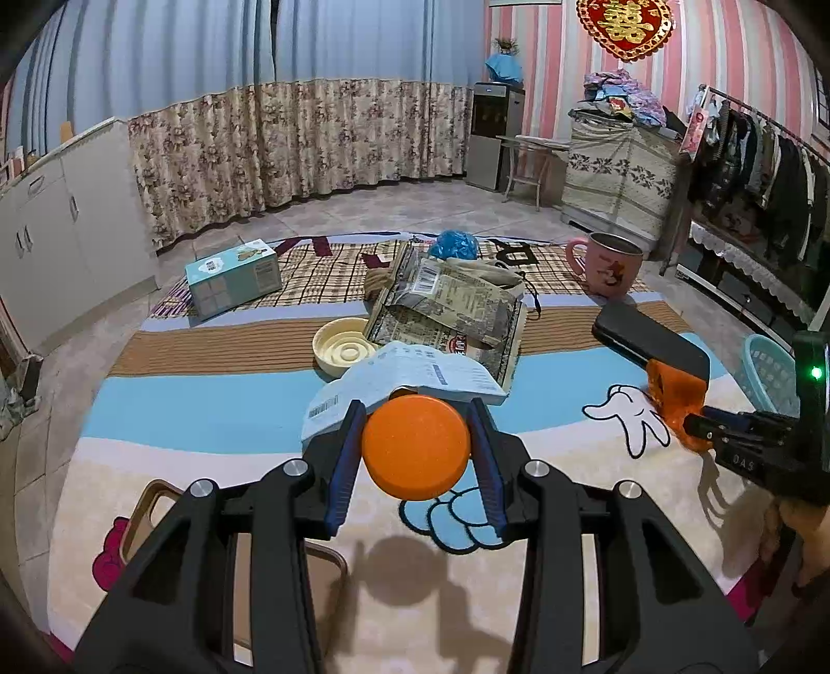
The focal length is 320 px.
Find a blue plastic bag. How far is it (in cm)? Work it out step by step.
Location: (457, 243)
Edge pixels: (431, 244), (478, 244)
Span in the image = 478 - 431 = 47 px
True span ≈ 5.5 cm
Distance from the camera = focal length · true span / span in the image = 320 · 5.5 / 47 = 37.4 cm
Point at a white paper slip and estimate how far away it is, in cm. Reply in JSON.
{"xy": [405, 378], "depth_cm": 19.3}
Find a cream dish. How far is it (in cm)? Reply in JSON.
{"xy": [344, 353], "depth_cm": 27.1}
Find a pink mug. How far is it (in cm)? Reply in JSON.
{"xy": [610, 264], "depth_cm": 33.4}
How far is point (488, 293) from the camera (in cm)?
27.3
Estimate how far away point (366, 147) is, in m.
2.269
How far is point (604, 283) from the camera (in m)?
0.353
